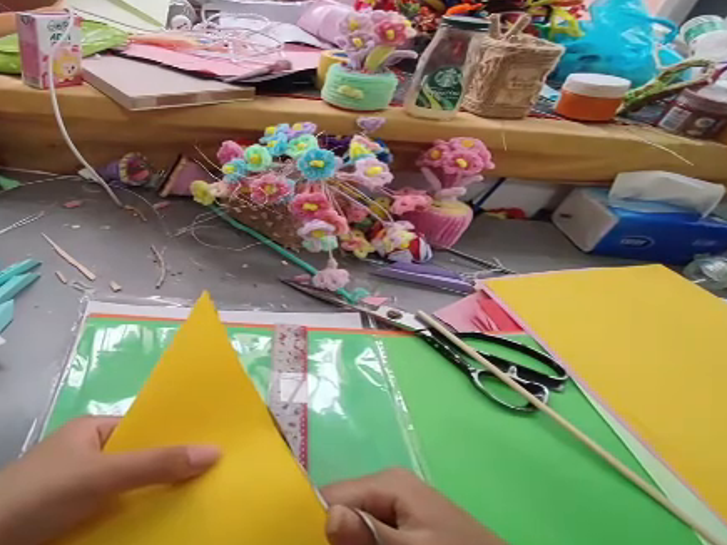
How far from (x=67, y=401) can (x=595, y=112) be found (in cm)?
62.7

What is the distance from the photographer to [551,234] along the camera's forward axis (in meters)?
0.68

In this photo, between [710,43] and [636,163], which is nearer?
[636,163]

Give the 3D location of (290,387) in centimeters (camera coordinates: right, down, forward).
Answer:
(-5.1, 9.7, 36.8)

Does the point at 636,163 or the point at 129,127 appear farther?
the point at 636,163

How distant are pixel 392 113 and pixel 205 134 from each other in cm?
19.3

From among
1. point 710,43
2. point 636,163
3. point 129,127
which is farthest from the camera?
point 710,43

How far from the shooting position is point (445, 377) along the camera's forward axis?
0.41 m

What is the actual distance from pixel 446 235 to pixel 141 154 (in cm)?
34.2

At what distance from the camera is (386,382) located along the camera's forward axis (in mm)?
393

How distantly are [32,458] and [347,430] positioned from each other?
185 mm

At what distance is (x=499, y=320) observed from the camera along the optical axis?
489mm

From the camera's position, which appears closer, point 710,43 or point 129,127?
point 129,127

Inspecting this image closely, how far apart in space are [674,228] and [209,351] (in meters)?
0.55

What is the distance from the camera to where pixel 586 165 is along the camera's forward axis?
60.7 centimetres

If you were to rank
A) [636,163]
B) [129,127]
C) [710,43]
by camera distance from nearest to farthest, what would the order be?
[129,127] < [636,163] < [710,43]

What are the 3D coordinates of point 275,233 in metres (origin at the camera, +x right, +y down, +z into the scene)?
(-0.083, -0.049, 0.493)

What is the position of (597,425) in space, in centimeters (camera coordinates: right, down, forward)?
(14.2, 12.3, 41.3)

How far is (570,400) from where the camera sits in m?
0.43

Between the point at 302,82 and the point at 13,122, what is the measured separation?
13.00 inches

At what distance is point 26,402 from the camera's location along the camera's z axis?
30.2 cm

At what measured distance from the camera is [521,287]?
536 millimetres

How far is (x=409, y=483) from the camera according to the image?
26.9 cm
